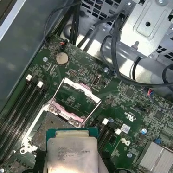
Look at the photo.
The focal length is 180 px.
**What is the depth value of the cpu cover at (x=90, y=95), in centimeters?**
29.7 cm.

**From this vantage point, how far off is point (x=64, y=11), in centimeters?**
31.4 cm.

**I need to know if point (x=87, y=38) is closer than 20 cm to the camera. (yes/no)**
No.

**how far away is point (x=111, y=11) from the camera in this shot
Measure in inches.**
11.1 in.

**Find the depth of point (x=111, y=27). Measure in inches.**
12.6 in.

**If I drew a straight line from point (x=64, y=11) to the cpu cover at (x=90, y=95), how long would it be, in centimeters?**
15.0 cm.

